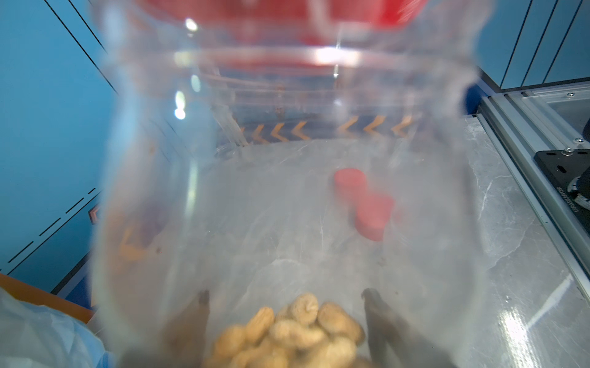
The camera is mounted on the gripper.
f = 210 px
range to the spot at column 378, row 304 ... 63 mm
nearer to lens (the spot at column 90, row 136 / the spot at column 505, row 193) ... the spot at column 505, row 193
camera depth of the spot at column 480, row 247 ... 286 mm
the spot at column 482, row 172 depth ... 367 mm
